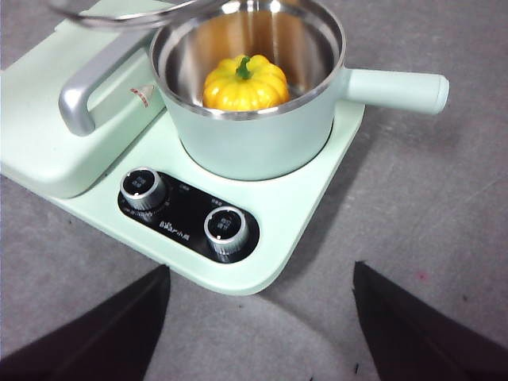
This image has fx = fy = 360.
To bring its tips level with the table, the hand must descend 20 centimetres.
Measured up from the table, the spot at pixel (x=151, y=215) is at 6 centimetres.
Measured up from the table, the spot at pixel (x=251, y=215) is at 6 centimetres.
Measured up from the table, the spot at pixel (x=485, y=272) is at 0 centimetres.
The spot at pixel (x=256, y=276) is 5 centimetres above the table.
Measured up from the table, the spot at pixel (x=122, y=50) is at 13 centimetres.
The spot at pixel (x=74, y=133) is 9 centimetres above the table.
